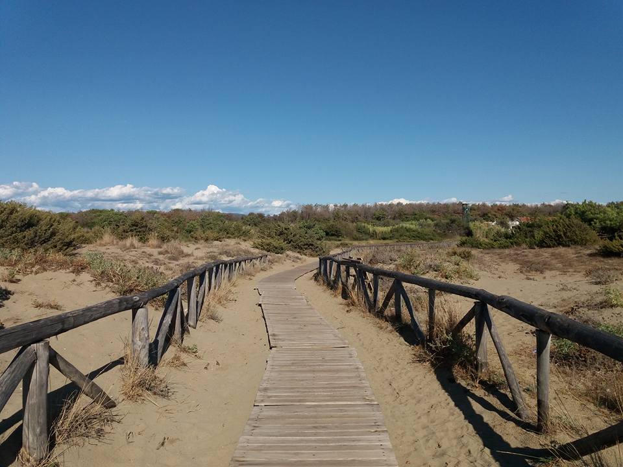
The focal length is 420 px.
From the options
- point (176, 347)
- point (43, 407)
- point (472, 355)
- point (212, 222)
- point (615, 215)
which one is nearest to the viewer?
point (43, 407)

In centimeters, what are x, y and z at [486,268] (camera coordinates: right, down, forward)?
(788, 159, 1892)

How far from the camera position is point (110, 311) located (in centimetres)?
444

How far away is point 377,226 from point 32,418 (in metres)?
60.9

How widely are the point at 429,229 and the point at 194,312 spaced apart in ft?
159

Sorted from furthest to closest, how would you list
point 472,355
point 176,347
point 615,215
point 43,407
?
point 615,215 > point 176,347 > point 472,355 > point 43,407

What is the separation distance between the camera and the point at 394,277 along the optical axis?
816 cm

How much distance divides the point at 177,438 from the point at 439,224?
5649 centimetres

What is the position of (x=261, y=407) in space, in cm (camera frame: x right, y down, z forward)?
(-57, 196, 475)

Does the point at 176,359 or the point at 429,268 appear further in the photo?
the point at 429,268

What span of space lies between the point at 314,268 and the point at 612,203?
78.2 feet

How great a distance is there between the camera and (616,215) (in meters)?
22.7

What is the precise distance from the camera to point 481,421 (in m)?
4.31

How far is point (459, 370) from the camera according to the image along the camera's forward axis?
5.55m

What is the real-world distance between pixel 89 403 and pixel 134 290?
625 cm

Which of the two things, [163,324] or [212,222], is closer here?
[163,324]

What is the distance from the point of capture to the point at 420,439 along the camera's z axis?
4242 millimetres

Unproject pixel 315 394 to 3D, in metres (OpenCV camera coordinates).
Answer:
(0.04, 1.96, 5.12)

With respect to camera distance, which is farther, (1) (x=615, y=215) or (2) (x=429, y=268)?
(1) (x=615, y=215)

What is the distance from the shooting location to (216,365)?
6574 mm

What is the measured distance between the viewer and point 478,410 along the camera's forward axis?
4.54m

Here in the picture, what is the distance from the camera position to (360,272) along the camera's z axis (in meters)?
11.2

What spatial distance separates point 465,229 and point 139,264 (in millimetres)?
43493
